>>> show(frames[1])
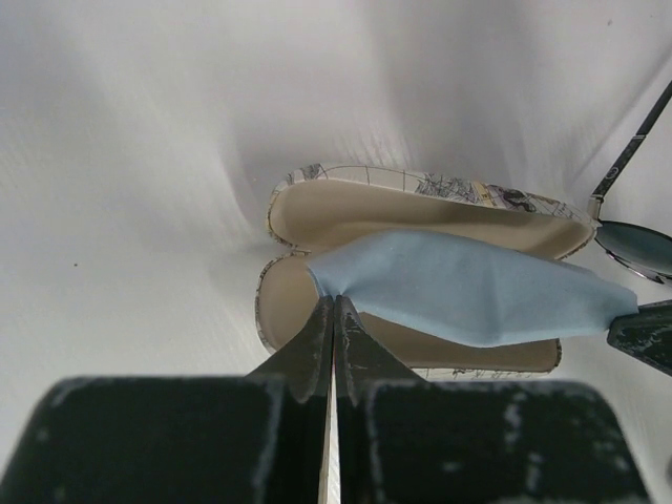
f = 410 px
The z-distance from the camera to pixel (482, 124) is 22.1 centimeters.
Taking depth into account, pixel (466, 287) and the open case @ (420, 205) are 3.8 centimeters apart.
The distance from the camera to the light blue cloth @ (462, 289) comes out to 16.3 centimeters.
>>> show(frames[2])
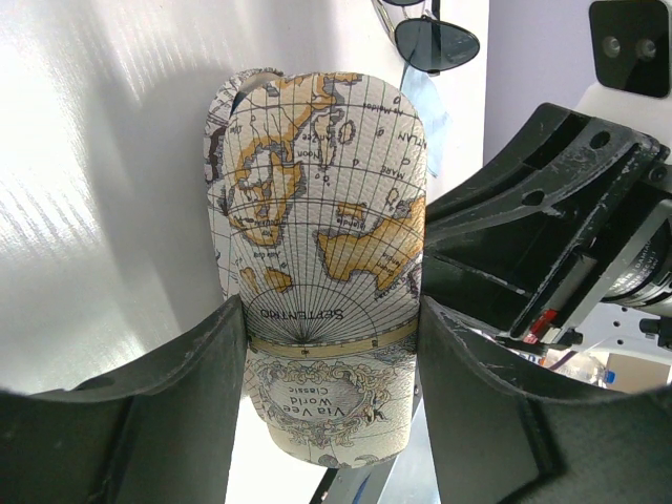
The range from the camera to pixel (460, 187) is 18.8 centimeters.
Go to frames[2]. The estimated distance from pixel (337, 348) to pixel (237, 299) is 3.7 centimeters.
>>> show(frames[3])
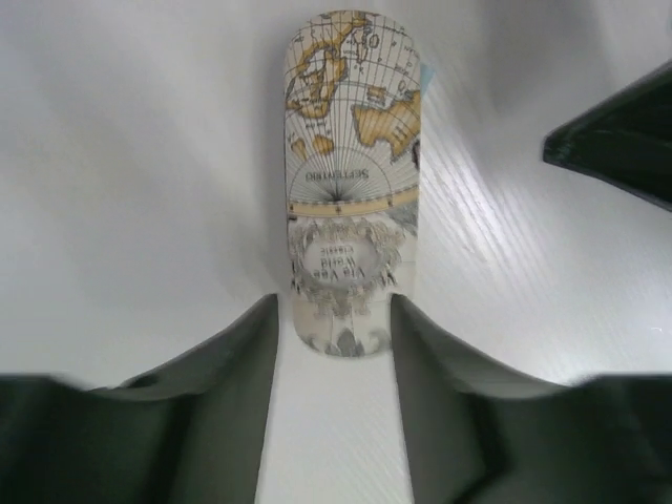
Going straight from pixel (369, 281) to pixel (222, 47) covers 13.2 centimeters.
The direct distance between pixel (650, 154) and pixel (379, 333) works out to 13.4 centimeters.
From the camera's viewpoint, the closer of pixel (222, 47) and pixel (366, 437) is pixel (222, 47).
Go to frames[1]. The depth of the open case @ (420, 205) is 16.9 centimeters.
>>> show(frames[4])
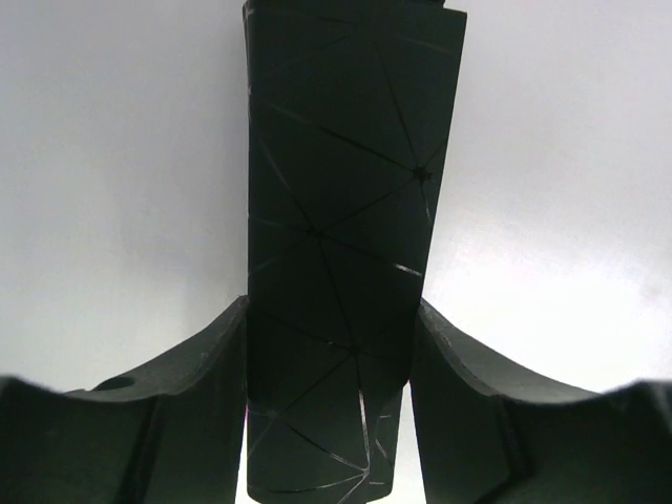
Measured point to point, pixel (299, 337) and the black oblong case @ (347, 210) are 4.1 centimeters apart.
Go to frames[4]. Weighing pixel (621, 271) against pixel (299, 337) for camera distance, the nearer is pixel (299, 337).
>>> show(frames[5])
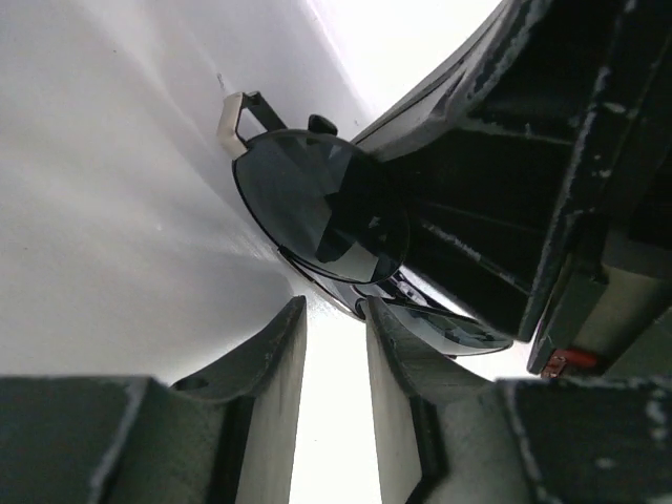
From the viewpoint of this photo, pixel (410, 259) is 11.6 centimeters away.
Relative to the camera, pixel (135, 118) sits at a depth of 10.7 centimeters.
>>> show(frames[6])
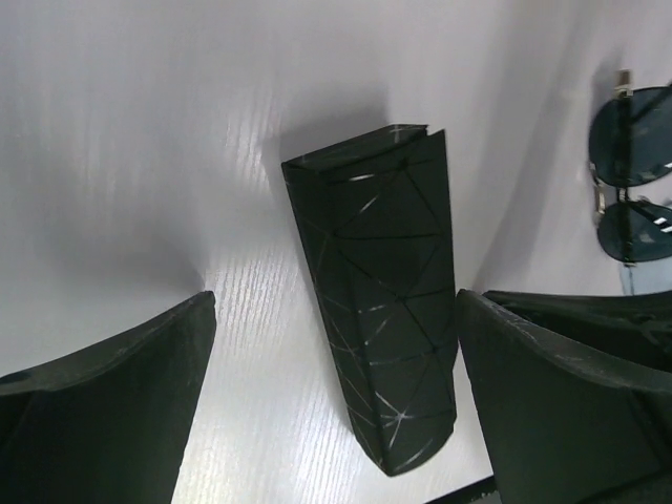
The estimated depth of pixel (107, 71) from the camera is 11.8 centimeters.
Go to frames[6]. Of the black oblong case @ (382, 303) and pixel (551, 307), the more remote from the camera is pixel (551, 307).
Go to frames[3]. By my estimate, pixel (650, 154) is 16.1 centimeters from the camera.
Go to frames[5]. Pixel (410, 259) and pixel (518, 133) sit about 5.5 centimeters from each other.
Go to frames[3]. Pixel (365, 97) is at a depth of 17.1 centimeters.
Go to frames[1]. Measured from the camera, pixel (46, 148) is 17.3 centimeters away.
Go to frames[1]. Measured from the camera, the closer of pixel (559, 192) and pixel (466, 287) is pixel (466, 287).
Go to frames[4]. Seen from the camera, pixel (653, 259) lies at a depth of 15.4 centimeters.
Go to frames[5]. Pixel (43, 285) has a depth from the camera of 10.2 centimeters.
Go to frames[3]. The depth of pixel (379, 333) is 19.7 centimeters.
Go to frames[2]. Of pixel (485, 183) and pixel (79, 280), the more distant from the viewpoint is pixel (485, 183).
